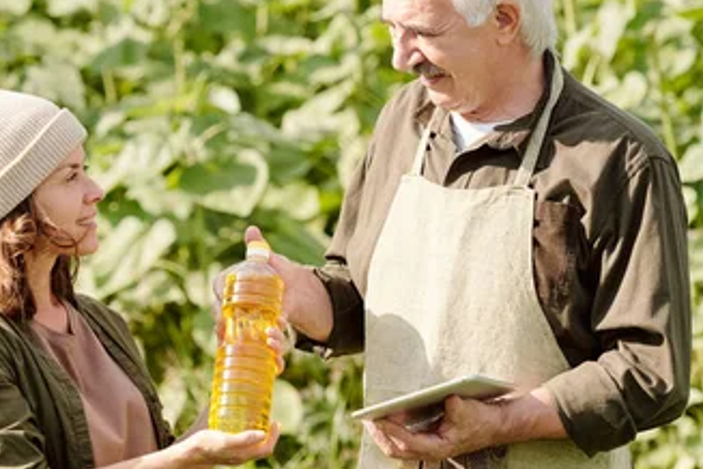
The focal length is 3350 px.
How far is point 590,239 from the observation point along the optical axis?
194 inches

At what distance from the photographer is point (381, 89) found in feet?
33.1

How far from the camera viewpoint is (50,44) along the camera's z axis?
35.9 ft

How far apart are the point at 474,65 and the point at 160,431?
31.5 inches

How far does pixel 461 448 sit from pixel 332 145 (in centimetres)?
491

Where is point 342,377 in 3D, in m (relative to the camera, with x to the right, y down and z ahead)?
(-0.03, 0.43, 9.97)

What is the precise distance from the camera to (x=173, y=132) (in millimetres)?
9535

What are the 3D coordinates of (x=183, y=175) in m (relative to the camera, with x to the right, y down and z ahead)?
(-0.47, -0.17, 9.38)

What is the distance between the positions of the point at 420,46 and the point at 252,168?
4.41 m

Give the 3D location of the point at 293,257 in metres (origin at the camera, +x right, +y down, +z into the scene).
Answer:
(-0.16, 0.06, 9.38)

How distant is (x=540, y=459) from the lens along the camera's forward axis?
508cm

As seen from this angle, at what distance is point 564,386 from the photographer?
191 inches

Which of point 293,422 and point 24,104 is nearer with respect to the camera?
point 24,104

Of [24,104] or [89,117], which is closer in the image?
[24,104]

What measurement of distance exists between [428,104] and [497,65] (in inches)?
15.1

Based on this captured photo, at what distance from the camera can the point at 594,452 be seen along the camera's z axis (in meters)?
4.90

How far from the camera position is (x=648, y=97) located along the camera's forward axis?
893 cm

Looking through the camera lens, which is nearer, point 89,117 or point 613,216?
point 613,216

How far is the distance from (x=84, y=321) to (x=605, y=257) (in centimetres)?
90

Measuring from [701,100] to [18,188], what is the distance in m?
4.55

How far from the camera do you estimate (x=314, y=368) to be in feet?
32.8
